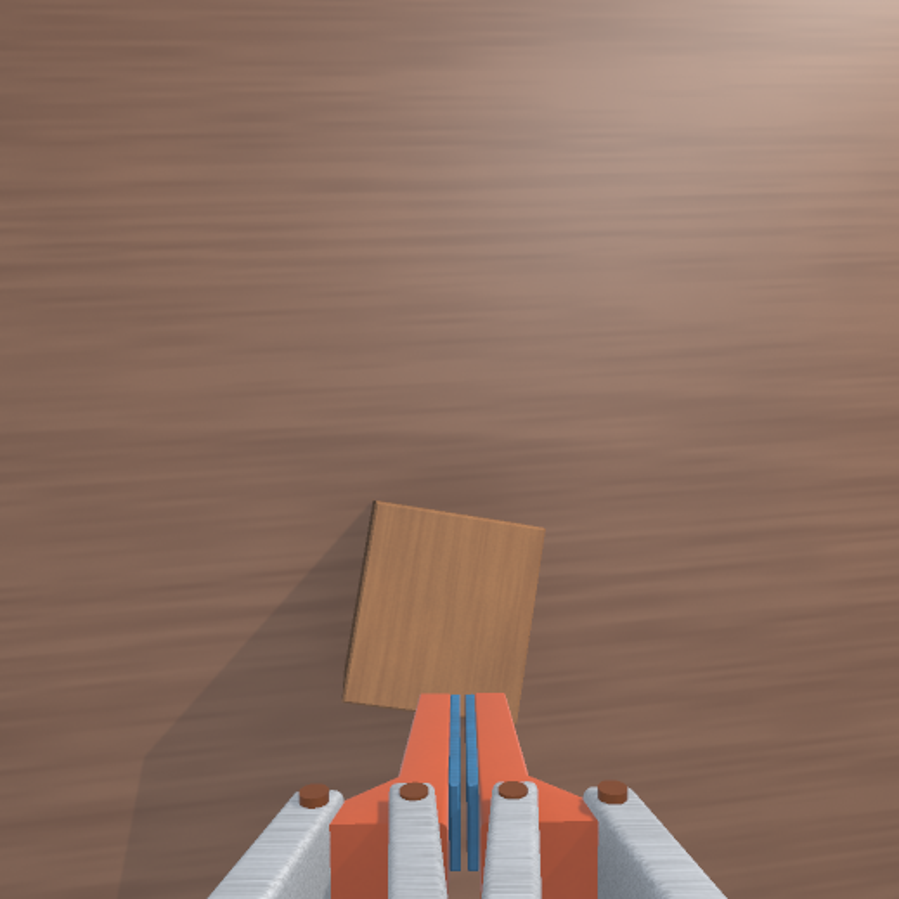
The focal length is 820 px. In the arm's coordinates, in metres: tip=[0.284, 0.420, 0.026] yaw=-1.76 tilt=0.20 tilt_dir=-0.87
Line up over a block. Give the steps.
Block: pixel (440, 608)
Where the gripper would land: (438, 674)
Offset right in the picture ≈ 0.001 m
Offset up in the picture ≈ 0.017 m
Picture right, in the arm's axes = (cos(yaw), sin(yaw)) = (cos(-1.76), sin(-1.76)) = (-0.188, -0.982)
Picture up, in the arm's axes = (-sin(yaw), cos(yaw)) = (0.982, -0.188)
Move = offset right × picture right + offset up × picture up = 0.001 × (-0.188, -0.982) + 0.017 × (0.982, -0.188) = (0.017, -0.004) m
Goal = tip + move = (0.284, 0.420) + (0.017, -0.004) = (0.301, 0.416) m
Length of the move = √(0.017² + (-0.004)²) = 0.017 m
Lined up before moving (within 0.02 m)? 0.017 < 0.02, so yes
